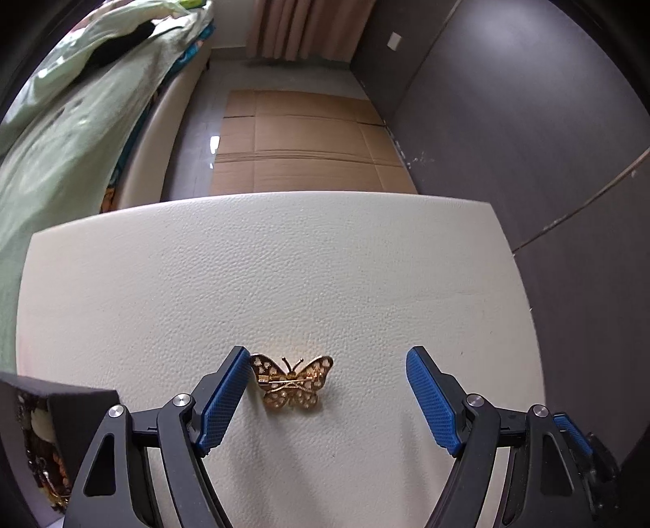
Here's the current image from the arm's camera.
Q: please estimate depth for the butterfly brooch at (291, 382)
A: 0.117 m
Q: farther from camera: the point at (284, 264) or the spot at (176, 377)?
A: the point at (284, 264)
Q: distance the point at (284, 264) and the butterfly brooch at (291, 382)
A: 0.064 m
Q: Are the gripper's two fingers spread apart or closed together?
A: The gripper's fingers are spread apart.
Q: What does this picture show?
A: A gripper with blue-padded fingers is over a white textured surface holding a gold butterfly-shaped ornament, with a dark box at the left edge and a bed, flattened cardboard and a dark wall or panel around it.
Q: Would the spot at (369, 258) be more than 0.07 m from the camera in this shot? True or false?
A: true
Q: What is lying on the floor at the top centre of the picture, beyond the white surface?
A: It is a flat brown sheet of cardboard.
